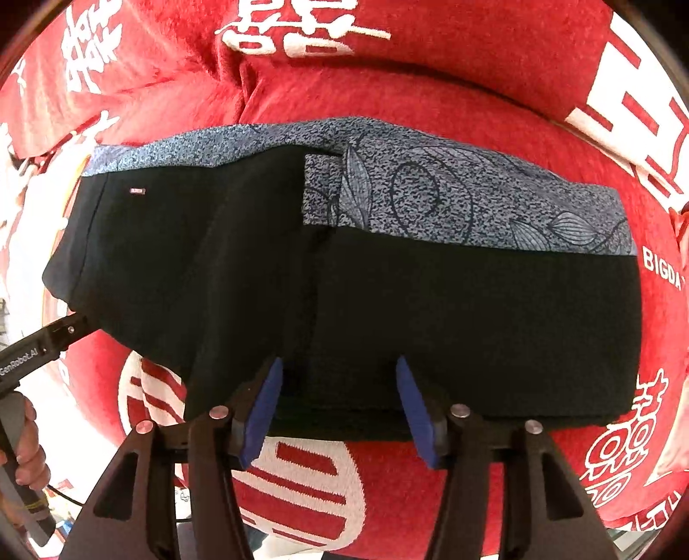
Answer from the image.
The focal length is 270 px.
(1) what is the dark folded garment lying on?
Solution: red fabric with white characters
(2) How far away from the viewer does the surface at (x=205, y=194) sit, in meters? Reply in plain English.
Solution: The z-distance from the camera to the surface at (x=205, y=194) is 0.18 metres.
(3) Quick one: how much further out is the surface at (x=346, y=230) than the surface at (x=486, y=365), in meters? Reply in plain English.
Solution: The depth offset of the surface at (x=346, y=230) relative to the surface at (x=486, y=365) is 0.02 metres.
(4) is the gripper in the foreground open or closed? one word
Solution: open
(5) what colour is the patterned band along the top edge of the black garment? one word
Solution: grey
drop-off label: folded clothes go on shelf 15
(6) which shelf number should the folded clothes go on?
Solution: shelf 15
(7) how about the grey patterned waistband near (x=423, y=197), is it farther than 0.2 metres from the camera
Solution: no
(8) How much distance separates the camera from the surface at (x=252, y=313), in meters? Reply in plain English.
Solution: The scene depth at the surface at (x=252, y=313) is 0.13 metres.
